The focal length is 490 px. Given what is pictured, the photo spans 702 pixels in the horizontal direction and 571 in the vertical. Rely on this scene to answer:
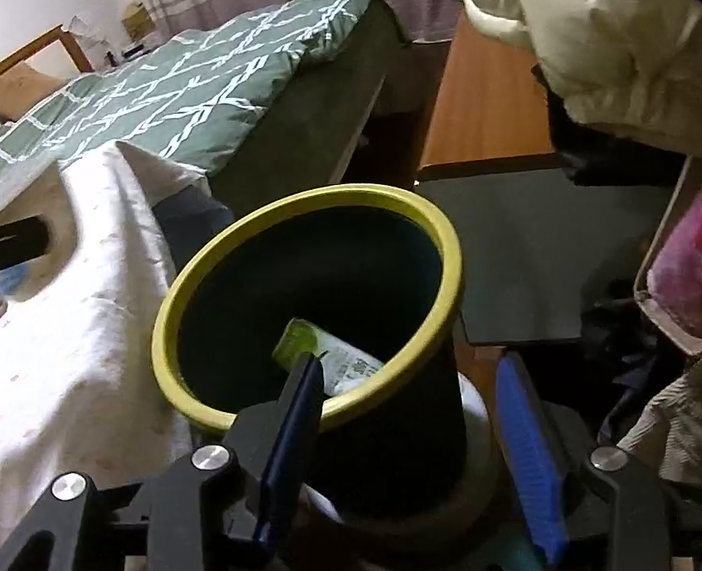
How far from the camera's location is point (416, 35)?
105.03 inches

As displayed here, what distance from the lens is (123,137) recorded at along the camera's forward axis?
1252 millimetres

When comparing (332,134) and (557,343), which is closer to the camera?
(557,343)

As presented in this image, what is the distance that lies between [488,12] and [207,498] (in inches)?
13.95

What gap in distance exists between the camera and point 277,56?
119.8 centimetres

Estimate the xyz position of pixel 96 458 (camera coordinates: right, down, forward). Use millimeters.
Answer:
(-137, 93, 221)

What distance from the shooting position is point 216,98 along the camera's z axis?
1087mm

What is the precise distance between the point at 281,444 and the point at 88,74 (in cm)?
307.5

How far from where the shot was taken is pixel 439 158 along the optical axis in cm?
64.2

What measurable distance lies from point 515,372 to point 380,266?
31.8 cm

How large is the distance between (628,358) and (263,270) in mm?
544

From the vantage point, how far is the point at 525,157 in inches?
22.89

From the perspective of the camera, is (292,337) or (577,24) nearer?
(577,24)

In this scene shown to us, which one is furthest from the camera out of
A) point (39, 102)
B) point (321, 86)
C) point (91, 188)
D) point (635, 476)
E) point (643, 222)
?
point (39, 102)

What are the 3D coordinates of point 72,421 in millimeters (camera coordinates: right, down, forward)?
(-162, 80, 240)

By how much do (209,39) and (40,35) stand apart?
157.0 cm

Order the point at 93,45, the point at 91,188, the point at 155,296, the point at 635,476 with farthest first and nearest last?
the point at 93,45 > the point at 91,188 > the point at 155,296 > the point at 635,476

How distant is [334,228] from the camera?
1.392 feet

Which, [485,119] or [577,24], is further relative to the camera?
[485,119]

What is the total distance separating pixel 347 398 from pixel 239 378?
18.2cm

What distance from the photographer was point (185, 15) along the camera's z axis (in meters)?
2.948

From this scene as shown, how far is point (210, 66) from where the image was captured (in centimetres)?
154.5

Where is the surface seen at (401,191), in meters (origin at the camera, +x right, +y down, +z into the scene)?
(0.039, -0.074, 0.376)
